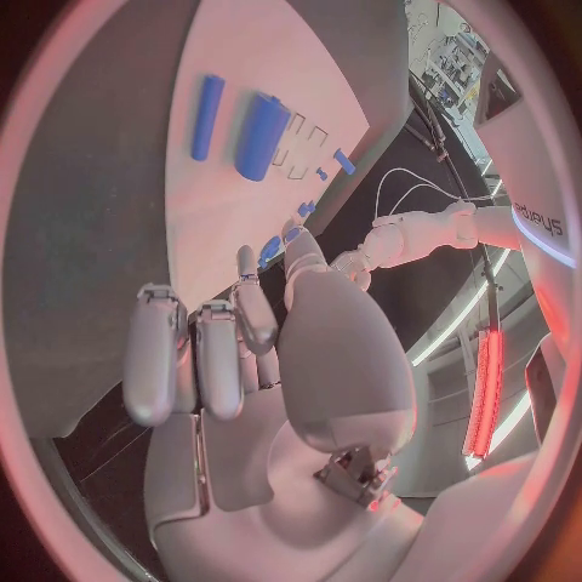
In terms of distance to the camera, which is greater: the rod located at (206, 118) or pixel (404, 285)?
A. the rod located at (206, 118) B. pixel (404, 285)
B
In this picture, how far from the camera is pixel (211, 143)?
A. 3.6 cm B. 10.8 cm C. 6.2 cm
B
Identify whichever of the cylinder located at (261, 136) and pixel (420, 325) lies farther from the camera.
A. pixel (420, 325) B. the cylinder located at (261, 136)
A
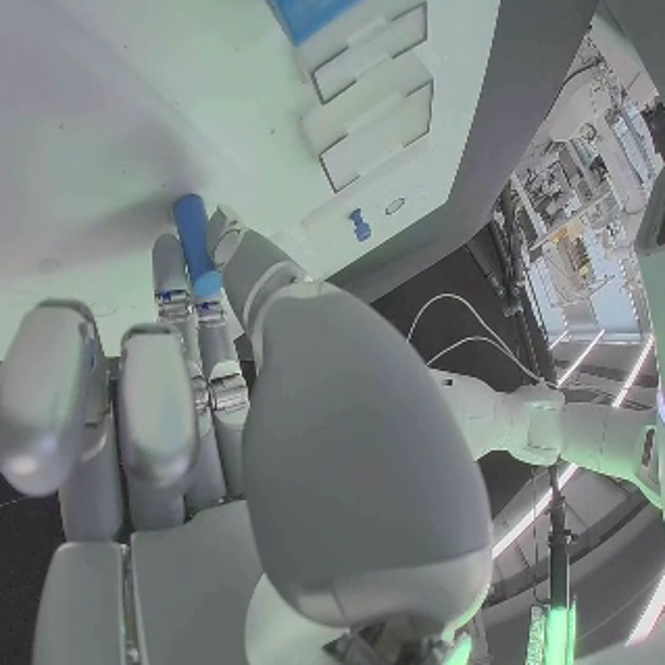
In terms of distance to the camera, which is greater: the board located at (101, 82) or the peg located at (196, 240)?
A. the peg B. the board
A
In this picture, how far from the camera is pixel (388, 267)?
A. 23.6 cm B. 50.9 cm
B
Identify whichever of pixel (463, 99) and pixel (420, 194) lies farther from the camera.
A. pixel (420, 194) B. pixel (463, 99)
A
